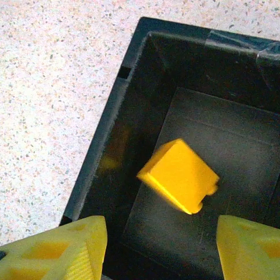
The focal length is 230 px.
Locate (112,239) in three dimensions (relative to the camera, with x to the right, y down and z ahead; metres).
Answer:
(-0.021, 0.077, 0.179)

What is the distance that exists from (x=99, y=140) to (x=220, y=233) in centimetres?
7.7

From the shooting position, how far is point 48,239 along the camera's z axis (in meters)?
0.073

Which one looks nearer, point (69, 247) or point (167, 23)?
point (69, 247)

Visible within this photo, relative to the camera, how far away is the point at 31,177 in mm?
241

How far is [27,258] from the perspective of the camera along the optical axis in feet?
0.205

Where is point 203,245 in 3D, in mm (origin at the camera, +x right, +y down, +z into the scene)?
(48, 81, 169)

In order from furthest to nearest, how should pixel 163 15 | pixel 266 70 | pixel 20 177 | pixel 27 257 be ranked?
pixel 20 177
pixel 163 15
pixel 266 70
pixel 27 257

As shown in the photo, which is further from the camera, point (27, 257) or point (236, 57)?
point (236, 57)

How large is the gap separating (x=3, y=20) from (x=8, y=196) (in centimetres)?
21.3

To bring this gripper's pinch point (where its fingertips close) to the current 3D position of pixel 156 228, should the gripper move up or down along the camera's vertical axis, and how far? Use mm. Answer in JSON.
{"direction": "down", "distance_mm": 36}

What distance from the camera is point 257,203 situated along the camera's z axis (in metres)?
0.159

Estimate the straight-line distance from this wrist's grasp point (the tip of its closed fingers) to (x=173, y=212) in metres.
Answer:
0.093

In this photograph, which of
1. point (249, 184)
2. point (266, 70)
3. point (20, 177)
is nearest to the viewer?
point (266, 70)

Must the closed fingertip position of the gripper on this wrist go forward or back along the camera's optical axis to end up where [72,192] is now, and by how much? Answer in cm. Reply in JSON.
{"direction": "forward", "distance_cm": 3.7}

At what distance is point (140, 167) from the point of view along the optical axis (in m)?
0.181

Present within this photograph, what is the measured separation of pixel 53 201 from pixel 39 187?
22 millimetres

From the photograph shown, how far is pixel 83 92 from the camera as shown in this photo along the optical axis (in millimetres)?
234

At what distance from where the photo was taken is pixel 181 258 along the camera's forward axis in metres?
0.173

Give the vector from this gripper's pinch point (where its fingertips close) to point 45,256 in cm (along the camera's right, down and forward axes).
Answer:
(-3.9, 0.1, -1.8)

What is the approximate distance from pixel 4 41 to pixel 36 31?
0.047 meters

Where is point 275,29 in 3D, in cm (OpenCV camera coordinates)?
(11.0, -9.0, 17.7)

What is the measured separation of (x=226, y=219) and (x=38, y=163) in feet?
0.686

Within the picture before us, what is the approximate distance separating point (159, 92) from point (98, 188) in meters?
0.080

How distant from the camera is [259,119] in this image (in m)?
0.167

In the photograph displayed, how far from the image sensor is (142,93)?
5.62 inches

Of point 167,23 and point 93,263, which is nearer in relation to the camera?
point 93,263
